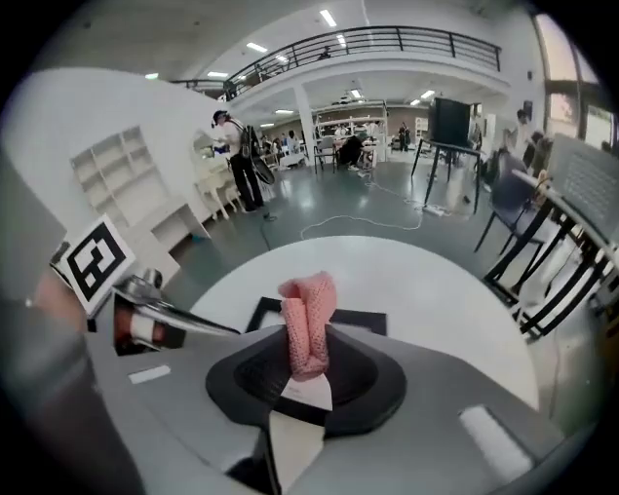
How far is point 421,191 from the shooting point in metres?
1.747

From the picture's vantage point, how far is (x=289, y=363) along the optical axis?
0.080 m

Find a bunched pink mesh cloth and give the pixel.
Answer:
[307, 320]

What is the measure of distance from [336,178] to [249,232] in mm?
1933

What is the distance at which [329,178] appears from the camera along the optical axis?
9.054 ft

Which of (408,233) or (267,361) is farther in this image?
(408,233)

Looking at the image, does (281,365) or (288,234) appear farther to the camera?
(288,234)

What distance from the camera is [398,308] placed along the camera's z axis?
0.495 ft

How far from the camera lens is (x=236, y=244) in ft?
5.456

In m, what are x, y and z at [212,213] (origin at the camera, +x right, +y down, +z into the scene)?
(-1.780, -0.623, 2.377)

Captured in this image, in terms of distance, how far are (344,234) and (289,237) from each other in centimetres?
56.7

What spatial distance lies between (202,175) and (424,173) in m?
4.090

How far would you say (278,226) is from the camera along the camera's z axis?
5.705ft

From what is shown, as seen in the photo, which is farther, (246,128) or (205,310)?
(246,128)

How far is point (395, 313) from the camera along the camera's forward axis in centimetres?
14.8

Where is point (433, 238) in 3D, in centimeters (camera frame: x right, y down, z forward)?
(109.4, -8.8, 107.5)

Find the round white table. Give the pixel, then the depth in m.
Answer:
[426, 286], 0.160 m

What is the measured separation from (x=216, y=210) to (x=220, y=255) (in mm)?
1318

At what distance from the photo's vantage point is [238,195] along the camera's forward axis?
2.494 metres
